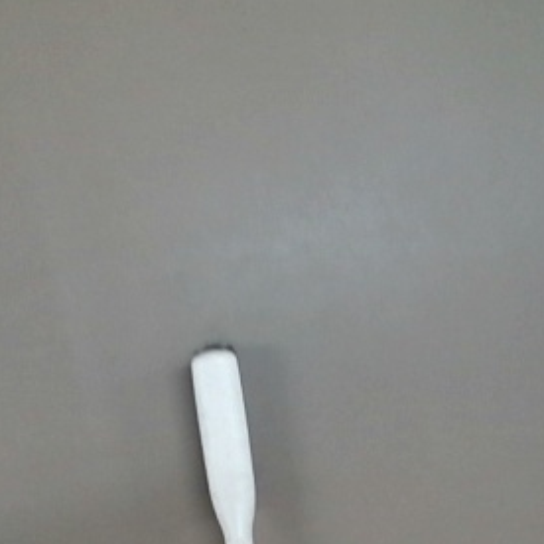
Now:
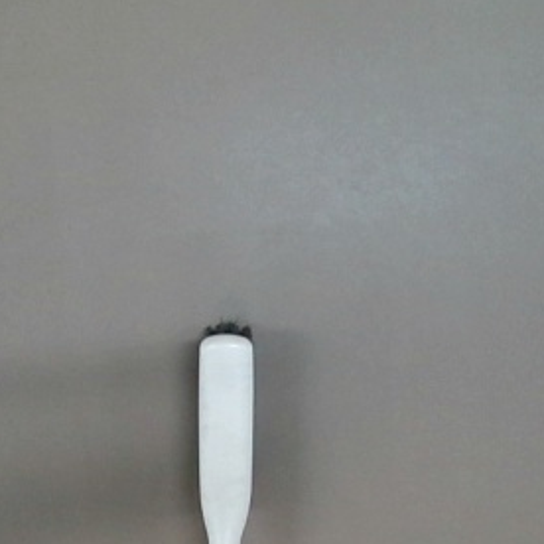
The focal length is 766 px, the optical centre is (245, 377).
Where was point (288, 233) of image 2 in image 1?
[253, 260]
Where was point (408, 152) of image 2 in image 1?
[343, 179]
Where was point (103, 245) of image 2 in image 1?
[97, 294]
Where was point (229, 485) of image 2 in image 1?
[235, 482]
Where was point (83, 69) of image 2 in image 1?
[62, 151]
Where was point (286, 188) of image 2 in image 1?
[245, 223]
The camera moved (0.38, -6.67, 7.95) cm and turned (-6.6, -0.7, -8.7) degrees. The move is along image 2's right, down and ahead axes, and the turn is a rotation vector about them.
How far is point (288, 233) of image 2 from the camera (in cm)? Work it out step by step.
Same point in image 1: (253, 260)
Lens distortion: small
Corrected for the turn = (253, 260) rotated by (6.6, 0.7, 8.7) degrees = (287, 171)
Shift in y = 171 − 233 = -62 px
Pixels from centre = 171 − 377 = -206 px
Depth = (focal length × move down − pixels from centre × move ahead) ÷ shift = (766 × (-6.67) − (-206) × 7.95) ÷ (-62) = (-5109.22 − (-1637.7)) ÷ (-62) = -3471.52 ÷ (-62) = 56.0 cm
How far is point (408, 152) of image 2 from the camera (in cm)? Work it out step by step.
Same point in image 1: (343, 179)
Lens distortion: small
Corrected for the turn = (343, 179) rotated by (6.6, 0.7, 8.7) degrees = (393, 100)
Shift in y = 100 − 152 = -52 px
Pixels from centre = 100 − 377 = -277 px
Depth = (focal length × move down − pixels from centre × move ahead) ÷ shift = (766 × (-6.67) − (-277) × 7.95) ÷ (-52) = (-5109.22 − (-2202.15)) ÷ (-52) = -2907.07 ÷ (-52) = 55.9 cm
